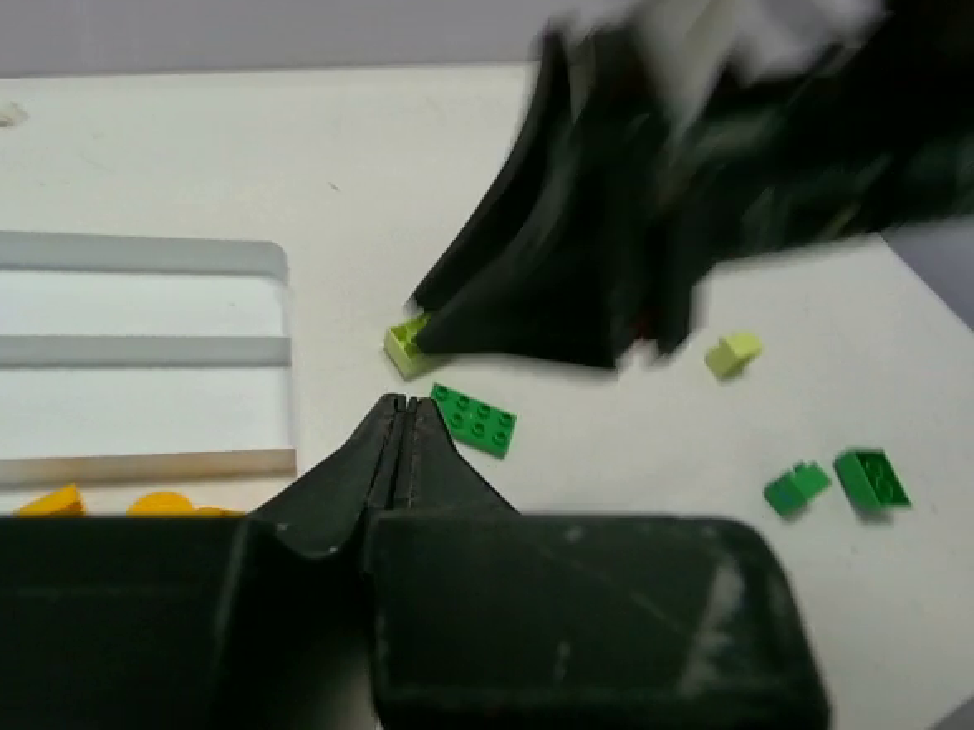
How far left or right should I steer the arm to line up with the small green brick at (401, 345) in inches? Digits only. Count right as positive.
-0.7
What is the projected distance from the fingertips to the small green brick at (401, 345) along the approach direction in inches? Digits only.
8.1
